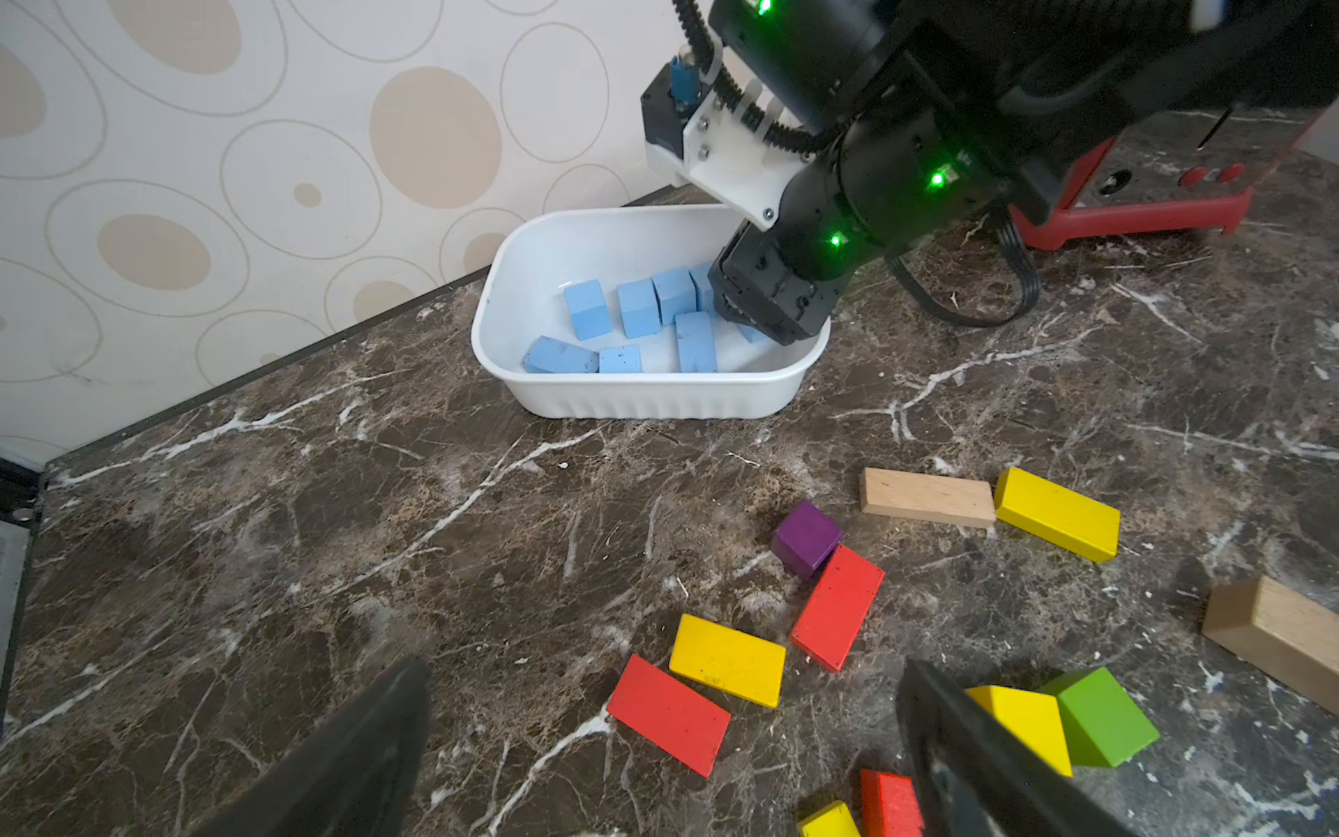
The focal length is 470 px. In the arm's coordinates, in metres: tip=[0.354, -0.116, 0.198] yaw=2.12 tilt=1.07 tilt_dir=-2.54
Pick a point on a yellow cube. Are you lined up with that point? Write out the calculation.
Yellow cube: at (722, 658)
Going straight down, the gripper lands at: (697, 726)
Gap right in the image ≈ 0.015 m
Gap up in the image ≈ 0.030 m
Image right, in the arm's axes = (cos(yaw), sin(yaw)) = (cos(2.12), sin(2.12)) = (-0.522, 0.853)
Image up, in the arm's axes = (-sin(yaw), cos(yaw)) = (-0.853, -0.522)
Move = gap right × image right + gap up × image up = 0.015 × (-0.522, 0.853) + 0.030 × (-0.853, -0.522) = (-0.033, -0.003) m
Goal = tip + move = (0.354, -0.116) + (-0.033, -0.003) = (0.321, -0.119) m
Length of the move = √((-0.033)² + (-0.003)²) = 0.033 m
Lined up (within 0.02 m)? 0.033 ≥ 0.02, so no
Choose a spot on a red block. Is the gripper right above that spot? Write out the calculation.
Red block: at (681, 722)
Going straight down, the gripper lands at: (697, 726)
Gap right in the image ≈ -0.008 m
Gap up in the image ≈ 0.002 m
Image right, in the arm's axes = (cos(yaw), sin(yaw)) = (cos(2.12), sin(2.12)) = (-0.522, 0.853)
Image up, in the arm's axes = (-sin(yaw), cos(yaw)) = (-0.853, -0.522)
Move = gap right × image right + gap up × image up = -0.008 × (-0.522, 0.853) + 0.002 × (-0.853, -0.522) = (0.002, -0.008) m
Goal = tip + move = (0.354, -0.116) + (0.002, -0.008) = (0.356, -0.124) m
Length of the move = √(0.002² + (-0.008)²) = 0.008 m
Lined up (within 0.02 m)? 0.008 < 0.02, so yes
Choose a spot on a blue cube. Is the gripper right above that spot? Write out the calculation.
Blue cube: at (588, 309)
Going straight down, the gripper lands at: (697, 726)
Gap right in the image ≈ -0.075 m
Gap up in the image ≈ 0.264 m
Image right, in the arm's axes = (cos(yaw), sin(yaw)) = (cos(2.12), sin(2.12)) = (-0.522, 0.853)
Image up, in the arm's axes = (-sin(yaw), cos(yaw)) = (-0.853, -0.522)
Move = gap right × image right + gap up × image up = -0.075 × (-0.522, 0.853) + 0.264 × (-0.853, -0.522) = (-0.186, -0.202) m
Goal = tip + move = (0.354, -0.116) + (-0.186, -0.202) = (0.168, -0.318) m
Length of the move = √((-0.186)² + (-0.202)²) = 0.275 m
Lined up (within 0.02 m)? 0.275 ≥ 0.02, so no
